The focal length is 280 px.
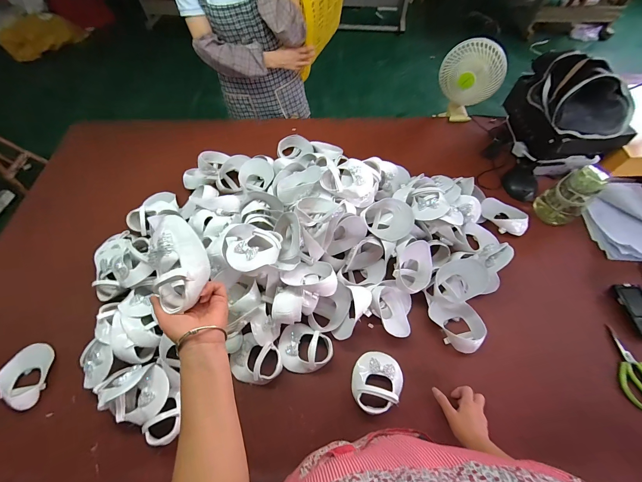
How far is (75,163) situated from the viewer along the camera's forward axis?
1068 mm

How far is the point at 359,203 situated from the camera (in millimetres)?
794

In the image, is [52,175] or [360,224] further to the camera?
[52,175]

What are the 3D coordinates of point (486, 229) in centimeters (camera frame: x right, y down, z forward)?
(52.6, -3.6, 88.2)

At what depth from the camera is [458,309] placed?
0.746 meters

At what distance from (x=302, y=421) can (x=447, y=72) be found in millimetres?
1192

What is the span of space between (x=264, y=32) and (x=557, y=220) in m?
1.169

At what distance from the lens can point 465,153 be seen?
1.094 m

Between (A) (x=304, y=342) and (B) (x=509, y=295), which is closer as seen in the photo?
(A) (x=304, y=342)

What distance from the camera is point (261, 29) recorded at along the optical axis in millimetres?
940

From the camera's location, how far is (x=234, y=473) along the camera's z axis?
0.332 m

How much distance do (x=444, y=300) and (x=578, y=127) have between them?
689mm

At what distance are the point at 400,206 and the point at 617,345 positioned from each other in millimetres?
668

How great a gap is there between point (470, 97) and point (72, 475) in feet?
5.120

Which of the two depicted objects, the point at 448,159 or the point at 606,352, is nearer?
the point at 606,352

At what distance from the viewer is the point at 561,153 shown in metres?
0.833

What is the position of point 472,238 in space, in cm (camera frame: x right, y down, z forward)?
(47.7, -0.9, 87.8)

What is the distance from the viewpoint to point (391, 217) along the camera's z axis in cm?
79.0

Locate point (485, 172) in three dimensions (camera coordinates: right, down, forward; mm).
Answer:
(610, -253, 1030)

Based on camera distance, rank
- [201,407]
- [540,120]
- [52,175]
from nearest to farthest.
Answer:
[201,407], [540,120], [52,175]

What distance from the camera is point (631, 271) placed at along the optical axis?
2.787 ft

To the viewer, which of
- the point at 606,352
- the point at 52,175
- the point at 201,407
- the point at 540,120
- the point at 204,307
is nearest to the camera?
the point at 201,407

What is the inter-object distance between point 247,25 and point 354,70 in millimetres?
1546
